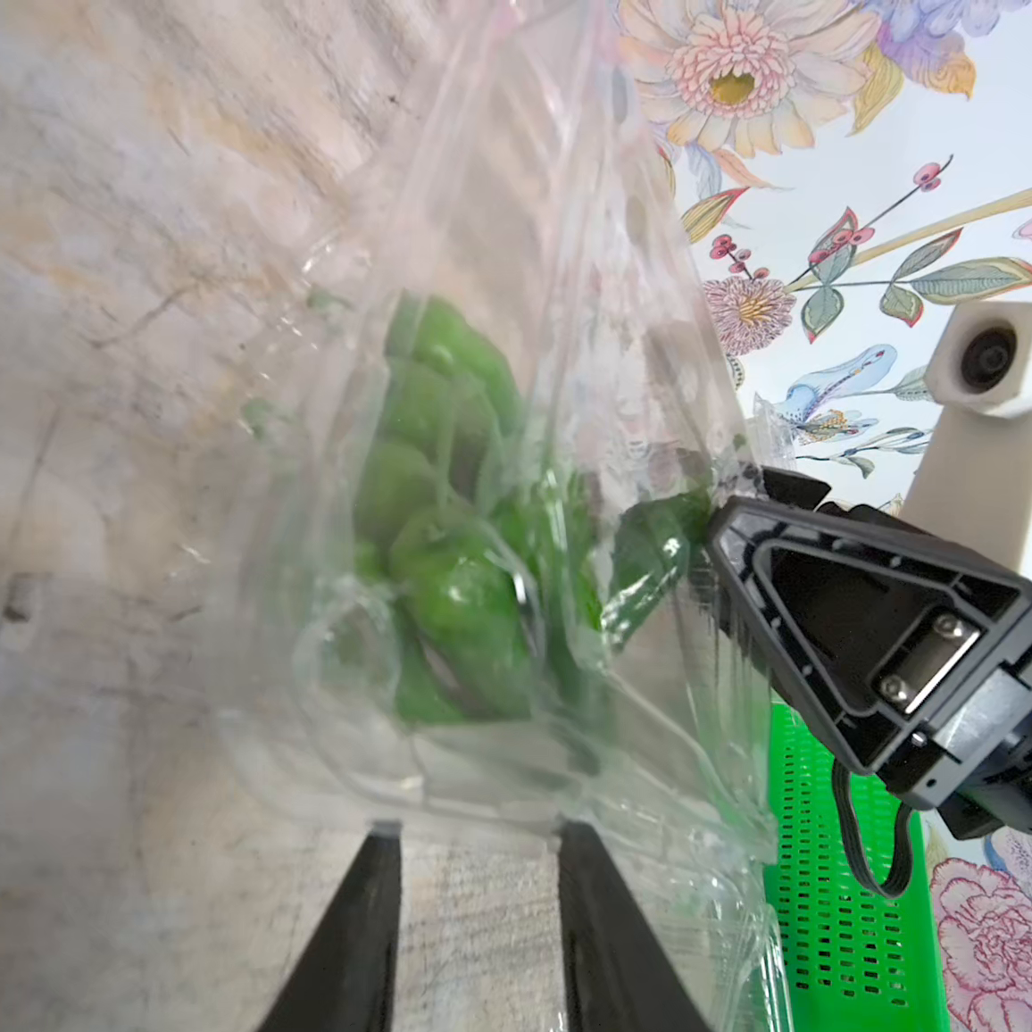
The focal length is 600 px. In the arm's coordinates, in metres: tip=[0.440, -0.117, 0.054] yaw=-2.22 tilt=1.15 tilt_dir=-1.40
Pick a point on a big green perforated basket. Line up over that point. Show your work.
Big green perforated basket: pixel (869, 1010)
Spot straight below the gripper: (297, 829)
Error right in the picture ≈ 0.344 m
Error up in the picture ≈ -0.133 m
Picture right, in the arm's axes = (cos(yaw), sin(yaw)) = (cos(-2.22), sin(-2.22)) = (-0.605, -0.797)
Picture up, in the arm's axes = (-sin(yaw), cos(yaw)) = (0.797, -0.605)
Move = error right × picture right + error up × picture up = 0.344 × (-0.605, -0.797) + (-0.133) × (0.797, -0.605) = (-0.314, -0.194) m
Target = tip + move = (0.440, -0.117) + (-0.314, -0.194) = (0.126, -0.311) m
Length of the move = √((-0.314)² + (-0.194)²) = 0.369 m
Lined up before the move (within 0.02 m)? 0.369 ≥ 0.02, so no
